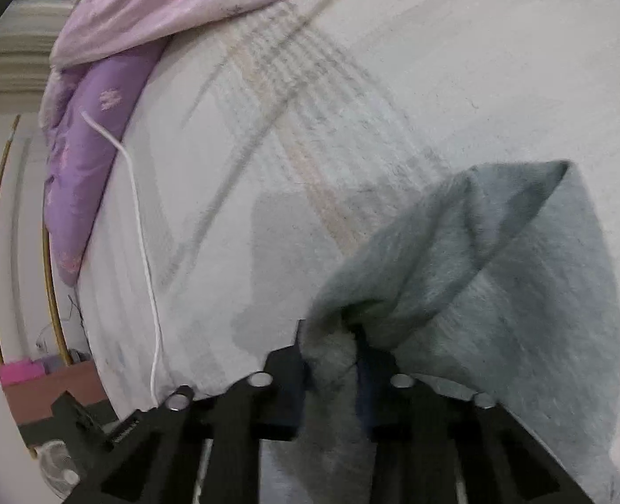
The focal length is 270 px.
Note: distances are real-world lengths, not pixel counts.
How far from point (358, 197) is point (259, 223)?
7.9cm

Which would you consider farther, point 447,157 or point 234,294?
point 234,294

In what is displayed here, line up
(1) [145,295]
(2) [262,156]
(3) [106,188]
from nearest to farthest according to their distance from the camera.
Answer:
(2) [262,156] < (1) [145,295] < (3) [106,188]

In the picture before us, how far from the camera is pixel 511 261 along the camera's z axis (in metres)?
0.099

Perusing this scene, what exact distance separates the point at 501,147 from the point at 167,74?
0.394 meters

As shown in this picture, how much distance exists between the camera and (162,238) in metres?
0.287

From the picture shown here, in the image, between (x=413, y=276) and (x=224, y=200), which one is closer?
(x=413, y=276)

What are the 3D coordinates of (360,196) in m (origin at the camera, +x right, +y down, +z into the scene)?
(0.028, -0.032, 0.151)

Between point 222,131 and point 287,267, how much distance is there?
137 millimetres

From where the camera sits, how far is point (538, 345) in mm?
89

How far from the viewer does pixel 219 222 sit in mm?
222

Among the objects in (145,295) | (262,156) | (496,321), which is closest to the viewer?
(496,321)

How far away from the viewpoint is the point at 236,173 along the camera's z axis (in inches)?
8.17

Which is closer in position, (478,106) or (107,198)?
(478,106)

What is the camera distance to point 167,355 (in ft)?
1.020

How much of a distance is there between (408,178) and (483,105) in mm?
62

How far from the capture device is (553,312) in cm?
8.5

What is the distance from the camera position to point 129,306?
14.96 inches

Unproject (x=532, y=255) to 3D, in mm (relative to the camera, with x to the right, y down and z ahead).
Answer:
(101, 1, 93)

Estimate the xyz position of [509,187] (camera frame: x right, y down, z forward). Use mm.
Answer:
(91, -31, 98)

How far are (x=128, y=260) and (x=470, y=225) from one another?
44.1 centimetres

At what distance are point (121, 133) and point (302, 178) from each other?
15.19 inches

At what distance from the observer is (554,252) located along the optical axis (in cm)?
8.6
